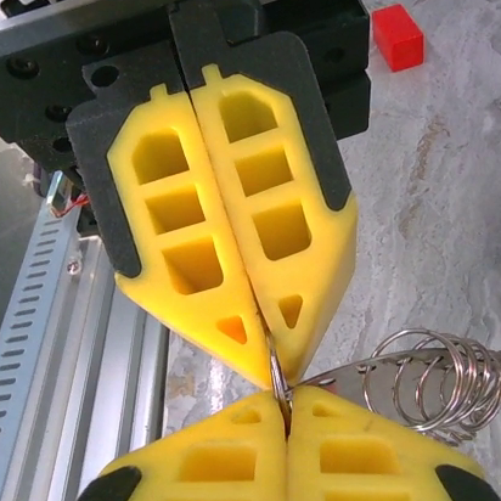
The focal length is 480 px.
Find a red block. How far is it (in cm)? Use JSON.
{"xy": [398, 37], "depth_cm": 41.6}
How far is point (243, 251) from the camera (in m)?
0.095
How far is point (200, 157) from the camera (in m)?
0.097
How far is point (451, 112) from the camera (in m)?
0.385
